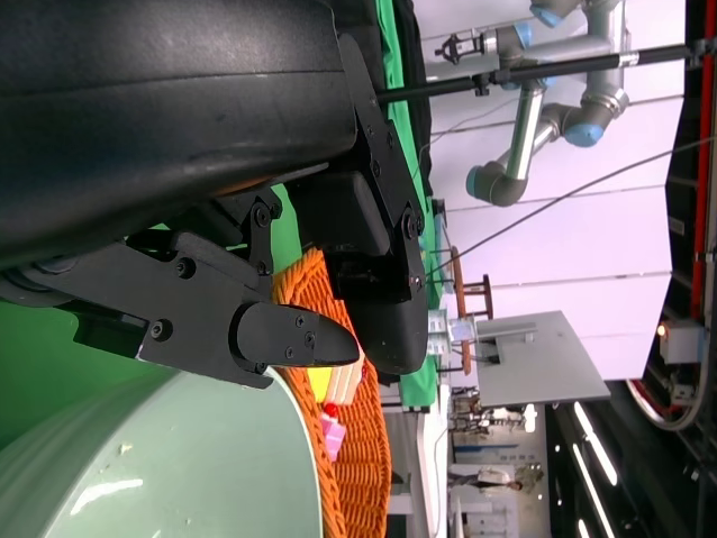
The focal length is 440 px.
The z-distance from the camera to the spot at pixel (178, 242) is 0.1 meters.
The direct distance between the spot at pixel (452, 212) and the bowl at (169, 471) works out to 2.1 meters.
Between the spot at pixel (452, 212) and the spot at pixel (129, 362), the nearer to the camera turns out to be the spot at pixel (129, 362).
From the viewpoint of this photo, the spot at pixel (644, 467) is 5.1 meters away.
Seen from the camera, the spot at pixel (623, 29) lies at a depth of 1.5 meters.
From the look of it, the spot at pixel (610, 286) is 2.1 meters from the camera.
Relative to the camera, the spot at pixel (645, 295) sits at a depth of 2.1 meters.
